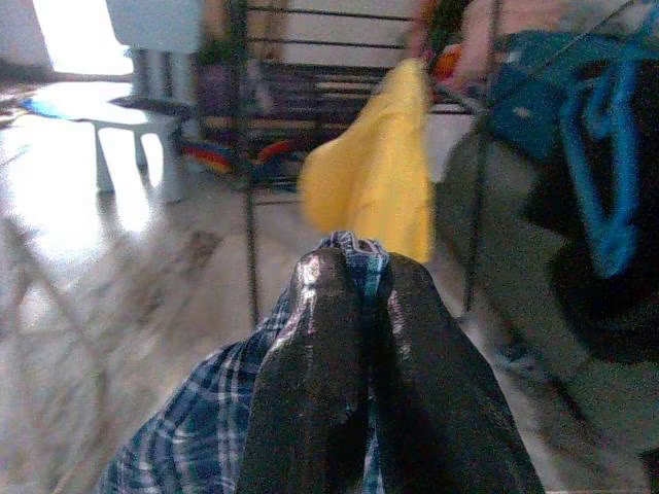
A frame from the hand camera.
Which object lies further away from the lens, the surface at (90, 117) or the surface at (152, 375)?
The surface at (90, 117).

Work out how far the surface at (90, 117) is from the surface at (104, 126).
0.04 m.

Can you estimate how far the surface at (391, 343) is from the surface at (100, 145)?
1.46 m.

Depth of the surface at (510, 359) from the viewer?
1.00 m.

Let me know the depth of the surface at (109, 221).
1.25 m.

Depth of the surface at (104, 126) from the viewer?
1.23 m.

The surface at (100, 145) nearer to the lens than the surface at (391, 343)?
No.

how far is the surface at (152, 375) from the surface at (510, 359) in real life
0.81 m.

